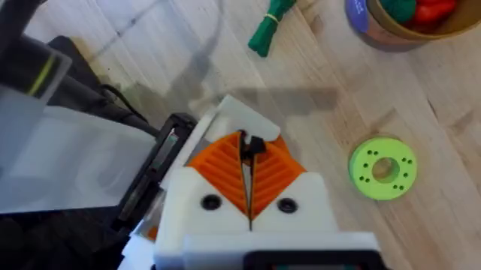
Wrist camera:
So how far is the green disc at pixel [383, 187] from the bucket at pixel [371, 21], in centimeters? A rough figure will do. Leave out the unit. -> 22
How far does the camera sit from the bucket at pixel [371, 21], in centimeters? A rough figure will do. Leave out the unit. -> 31
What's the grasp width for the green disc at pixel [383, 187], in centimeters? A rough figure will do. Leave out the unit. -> 9
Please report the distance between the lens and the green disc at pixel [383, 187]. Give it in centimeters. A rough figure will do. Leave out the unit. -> 38
